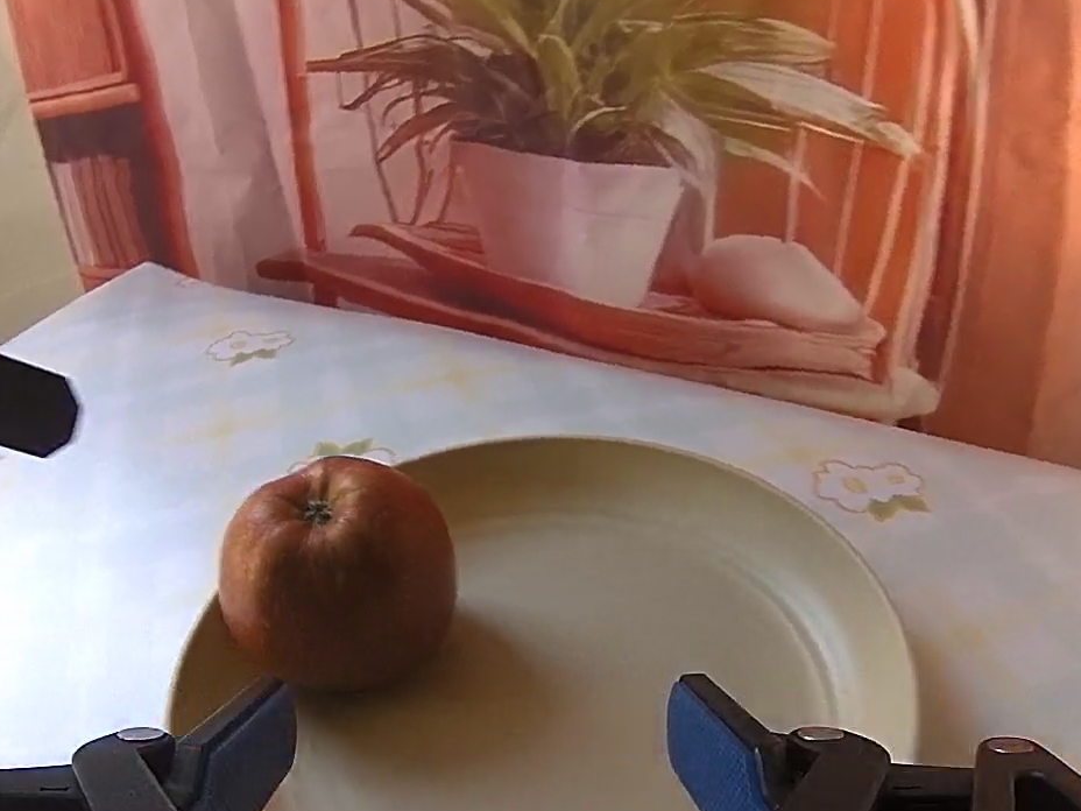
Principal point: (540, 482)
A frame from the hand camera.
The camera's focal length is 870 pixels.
What is the position of the red apple expressed in the camera frame? Axes: x right, y up, z forward. Answer in cm.
(-3.7, -1.9, 21.5)
